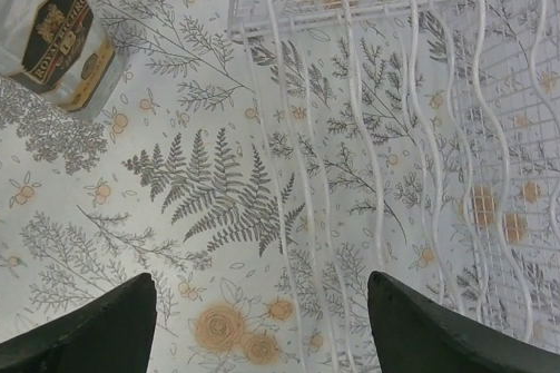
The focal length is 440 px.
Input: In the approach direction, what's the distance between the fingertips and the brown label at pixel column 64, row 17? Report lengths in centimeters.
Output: 14.4 cm
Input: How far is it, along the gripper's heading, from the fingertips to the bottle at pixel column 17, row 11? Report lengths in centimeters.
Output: 10.9 cm
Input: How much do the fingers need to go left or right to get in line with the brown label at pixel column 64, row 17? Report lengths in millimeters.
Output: left by 101 mm
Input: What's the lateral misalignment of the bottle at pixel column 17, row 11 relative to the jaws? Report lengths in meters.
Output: left by 0.104 m
